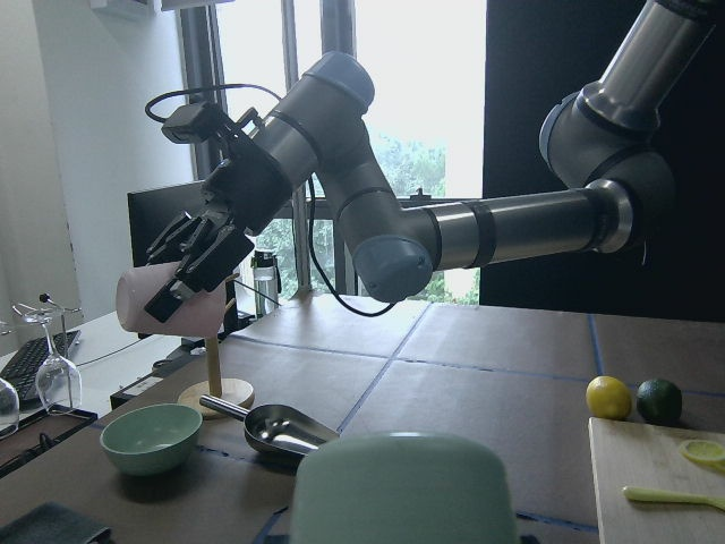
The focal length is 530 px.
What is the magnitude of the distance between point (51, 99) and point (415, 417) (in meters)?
2.155

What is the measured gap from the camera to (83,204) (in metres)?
2.372

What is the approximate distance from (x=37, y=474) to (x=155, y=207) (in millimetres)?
615

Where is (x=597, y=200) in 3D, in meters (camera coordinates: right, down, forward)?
(0.264, -0.085, 0.594)

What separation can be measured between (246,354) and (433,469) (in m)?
1.068

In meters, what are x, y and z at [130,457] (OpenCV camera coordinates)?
(-0.299, 0.235, 0.677)

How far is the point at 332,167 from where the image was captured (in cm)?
53.3

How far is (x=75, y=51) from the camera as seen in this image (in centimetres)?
229.6

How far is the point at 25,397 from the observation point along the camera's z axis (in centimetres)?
112.4

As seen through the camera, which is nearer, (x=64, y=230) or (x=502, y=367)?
(x=502, y=367)

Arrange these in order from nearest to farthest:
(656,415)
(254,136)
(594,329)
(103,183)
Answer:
1. (254,136)
2. (656,415)
3. (594,329)
4. (103,183)

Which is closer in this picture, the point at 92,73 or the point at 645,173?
the point at 645,173

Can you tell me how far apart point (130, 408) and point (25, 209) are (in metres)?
1.848

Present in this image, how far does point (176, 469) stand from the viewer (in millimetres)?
738

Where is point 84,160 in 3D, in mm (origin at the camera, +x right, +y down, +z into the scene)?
(-1256, -517, 2372)

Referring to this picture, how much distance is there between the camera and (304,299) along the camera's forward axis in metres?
1.521

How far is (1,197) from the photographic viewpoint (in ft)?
7.643

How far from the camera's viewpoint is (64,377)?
1021mm

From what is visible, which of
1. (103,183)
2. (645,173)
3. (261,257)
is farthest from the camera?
(103,183)

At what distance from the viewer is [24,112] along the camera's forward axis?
2210mm

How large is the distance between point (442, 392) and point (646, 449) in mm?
334

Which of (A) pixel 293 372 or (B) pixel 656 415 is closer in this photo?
(B) pixel 656 415

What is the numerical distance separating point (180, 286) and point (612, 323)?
111.5cm
